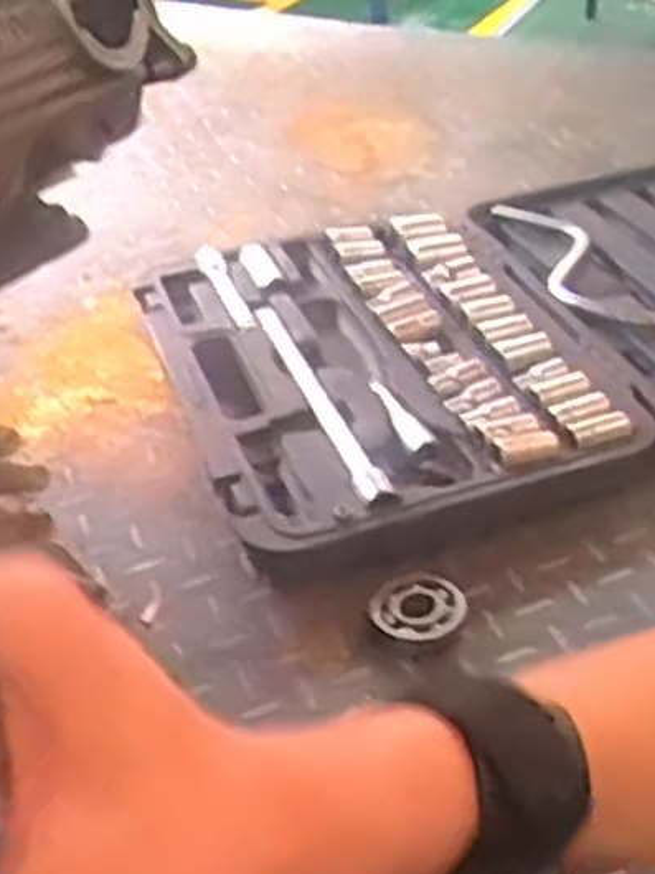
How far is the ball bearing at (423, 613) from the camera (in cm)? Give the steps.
Edges: (367, 608), (468, 608)
Real size ~ 5.6 cm
Apparent size = 468 - 367 = 101 px
Focal length ~ 1080 px
Distance = focal length * real size / apparent size = 1080 * 5.6 / 101 = 59.9 cm
